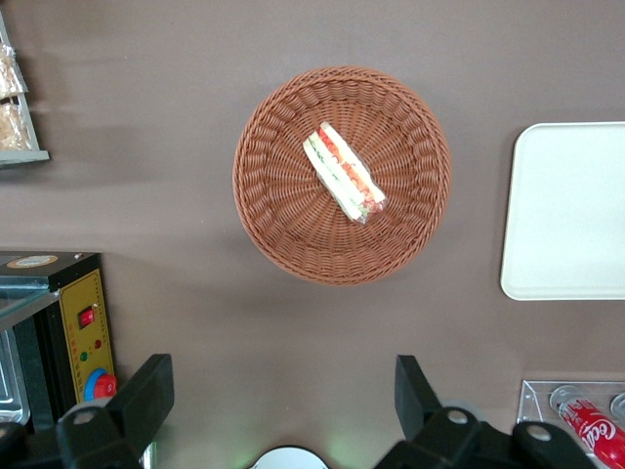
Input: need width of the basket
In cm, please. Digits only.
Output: 29.0
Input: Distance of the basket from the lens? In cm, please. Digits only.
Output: 57.2
